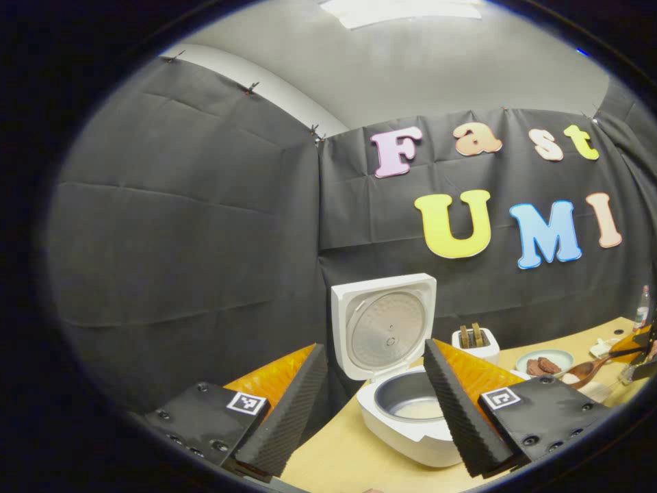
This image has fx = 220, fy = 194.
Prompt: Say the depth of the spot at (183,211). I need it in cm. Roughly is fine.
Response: 61 cm.

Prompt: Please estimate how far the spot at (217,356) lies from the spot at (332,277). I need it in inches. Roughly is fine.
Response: 28 in.

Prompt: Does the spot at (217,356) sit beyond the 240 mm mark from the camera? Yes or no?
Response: Yes.

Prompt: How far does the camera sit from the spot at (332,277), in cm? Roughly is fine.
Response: 114 cm.

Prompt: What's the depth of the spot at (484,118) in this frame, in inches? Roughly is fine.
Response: 31 in.

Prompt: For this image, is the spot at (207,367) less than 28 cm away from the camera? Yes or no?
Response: No.

